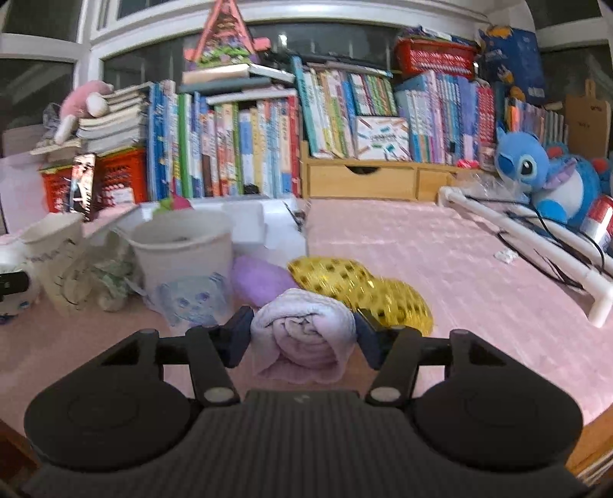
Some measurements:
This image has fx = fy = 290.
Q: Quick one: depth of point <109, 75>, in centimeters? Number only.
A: 69.3
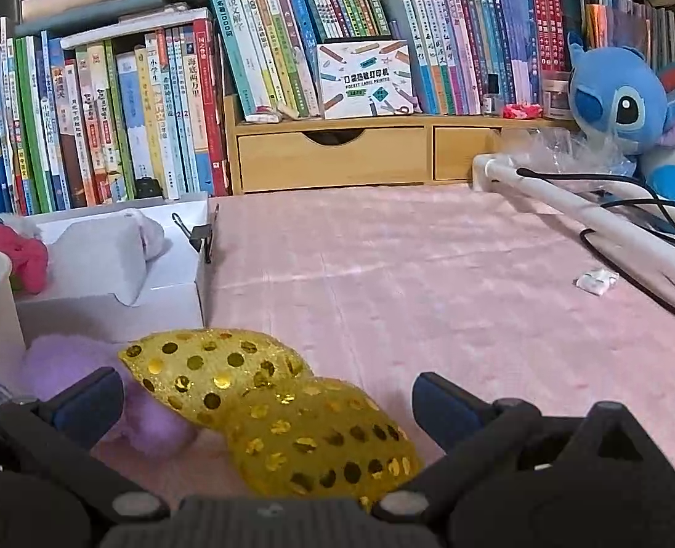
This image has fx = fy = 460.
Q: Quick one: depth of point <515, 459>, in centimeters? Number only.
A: 7.6
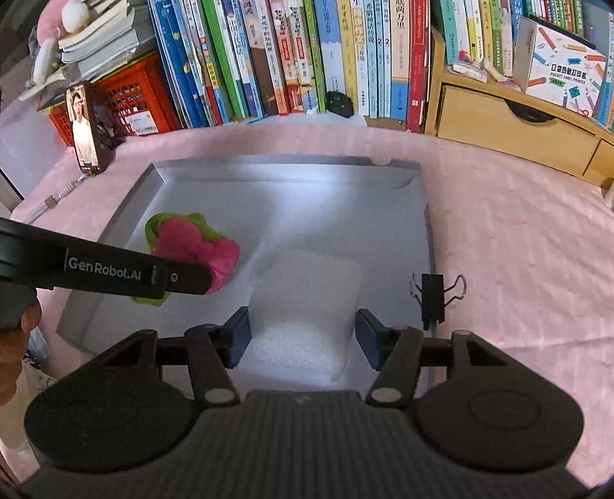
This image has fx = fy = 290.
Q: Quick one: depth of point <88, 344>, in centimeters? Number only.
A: 19.9
